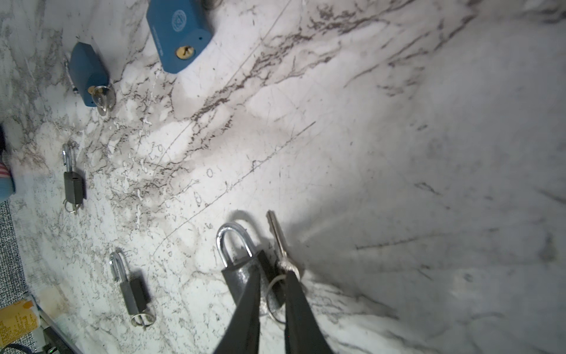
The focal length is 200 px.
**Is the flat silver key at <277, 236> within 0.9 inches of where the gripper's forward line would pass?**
Yes.

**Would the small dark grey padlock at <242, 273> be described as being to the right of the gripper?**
No.

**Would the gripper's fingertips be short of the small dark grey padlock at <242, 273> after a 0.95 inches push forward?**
No.

